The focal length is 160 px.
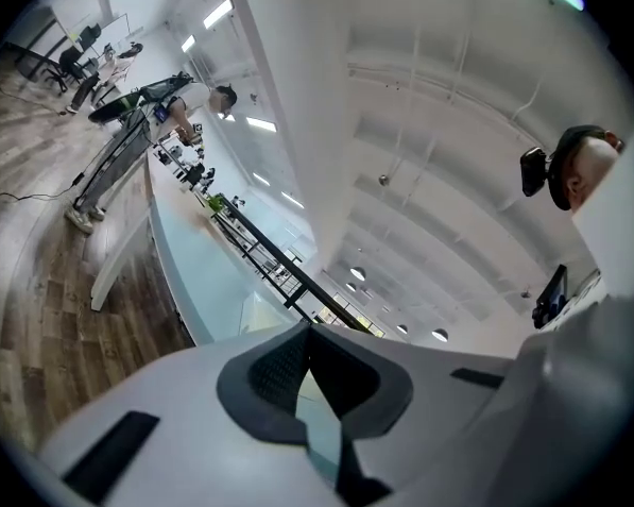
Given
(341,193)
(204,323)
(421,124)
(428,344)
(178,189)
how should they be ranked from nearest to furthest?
(204,323) < (178,189) < (421,124) < (341,193) < (428,344)

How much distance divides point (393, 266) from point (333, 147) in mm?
3733

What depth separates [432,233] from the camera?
9.084 feet

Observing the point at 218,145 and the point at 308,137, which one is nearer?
the point at 308,137

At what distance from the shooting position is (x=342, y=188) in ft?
11.02

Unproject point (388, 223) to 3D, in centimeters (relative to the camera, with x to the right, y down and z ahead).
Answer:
(173.0, -71.2, 369.2)

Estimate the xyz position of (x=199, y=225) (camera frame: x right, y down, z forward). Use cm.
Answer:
(-66.1, -15.2, 76.5)

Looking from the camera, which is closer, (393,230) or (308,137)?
(308,137)

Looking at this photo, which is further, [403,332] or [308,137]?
[403,332]

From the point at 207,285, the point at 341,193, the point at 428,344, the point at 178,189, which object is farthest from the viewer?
the point at 428,344

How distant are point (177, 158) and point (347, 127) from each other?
466.1cm

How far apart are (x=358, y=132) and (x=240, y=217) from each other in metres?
2.34

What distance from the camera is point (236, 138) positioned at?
13.763 feet

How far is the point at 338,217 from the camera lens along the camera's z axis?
4.29 m

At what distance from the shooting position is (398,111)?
153.8 cm

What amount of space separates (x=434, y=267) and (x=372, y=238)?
6.009ft

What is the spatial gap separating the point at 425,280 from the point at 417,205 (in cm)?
225.8

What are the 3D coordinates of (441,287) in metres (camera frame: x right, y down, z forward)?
(3.241, 0.906, 3.596)

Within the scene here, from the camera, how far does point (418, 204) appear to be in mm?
2685

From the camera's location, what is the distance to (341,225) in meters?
4.82

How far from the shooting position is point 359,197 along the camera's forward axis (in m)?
3.70

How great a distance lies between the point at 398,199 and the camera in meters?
2.95

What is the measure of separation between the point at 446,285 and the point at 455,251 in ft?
4.39
